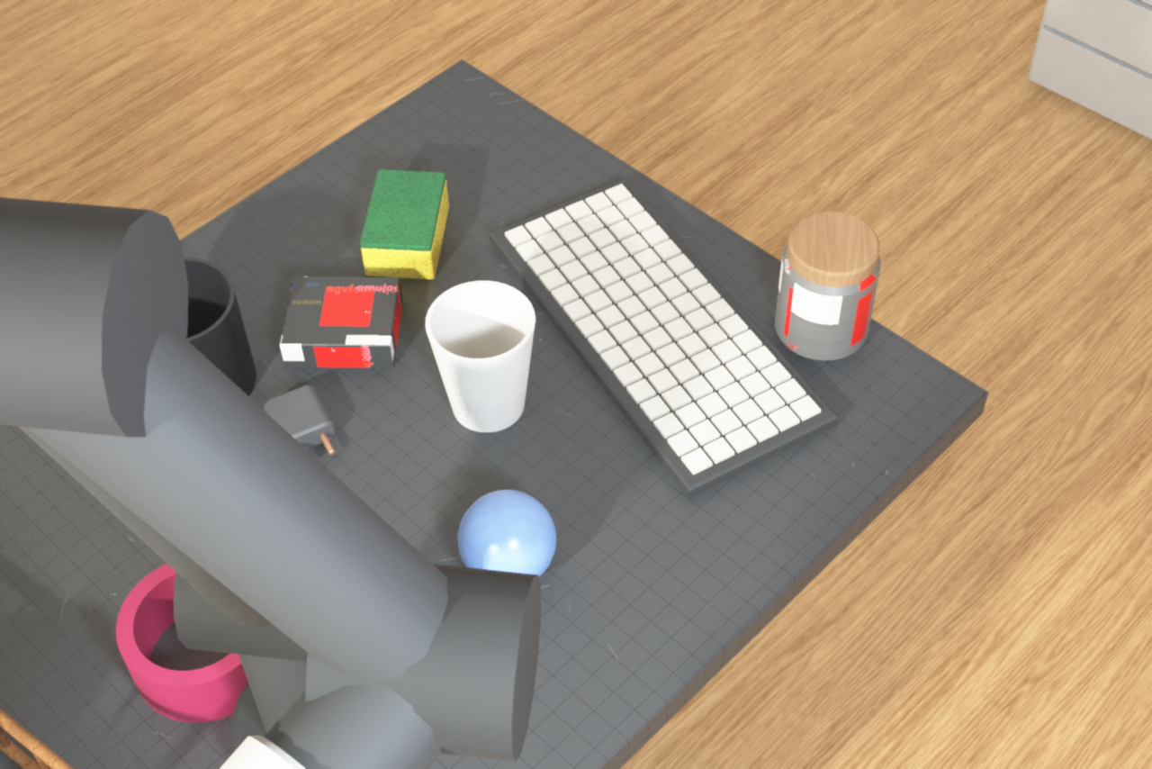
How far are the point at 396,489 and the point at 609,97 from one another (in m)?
1.420

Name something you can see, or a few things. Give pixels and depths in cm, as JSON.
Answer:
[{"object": "sponge", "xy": [405, 224], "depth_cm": 125.6}, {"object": "charger", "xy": [303, 417], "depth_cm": 115.3}]

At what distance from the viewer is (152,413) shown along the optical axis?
0.542m

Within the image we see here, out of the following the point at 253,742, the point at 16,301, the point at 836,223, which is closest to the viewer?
the point at 16,301

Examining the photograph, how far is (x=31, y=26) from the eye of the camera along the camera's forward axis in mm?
2585

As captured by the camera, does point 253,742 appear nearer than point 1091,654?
Yes

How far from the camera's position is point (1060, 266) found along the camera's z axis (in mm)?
2195

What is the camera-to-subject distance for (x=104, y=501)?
0.641 meters

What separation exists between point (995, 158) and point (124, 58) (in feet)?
4.510

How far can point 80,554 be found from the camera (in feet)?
3.625

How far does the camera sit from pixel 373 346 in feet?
3.905

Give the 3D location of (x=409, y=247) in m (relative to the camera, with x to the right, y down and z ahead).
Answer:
(-0.131, -0.108, 1.241)

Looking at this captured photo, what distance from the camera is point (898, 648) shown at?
71.34 inches

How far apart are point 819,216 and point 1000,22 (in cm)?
153.6

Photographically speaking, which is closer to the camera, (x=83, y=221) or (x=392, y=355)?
(x=83, y=221)

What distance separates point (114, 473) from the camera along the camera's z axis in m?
0.551

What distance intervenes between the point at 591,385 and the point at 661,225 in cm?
16.9

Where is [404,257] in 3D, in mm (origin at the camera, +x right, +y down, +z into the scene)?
(-136, -101, 1250)
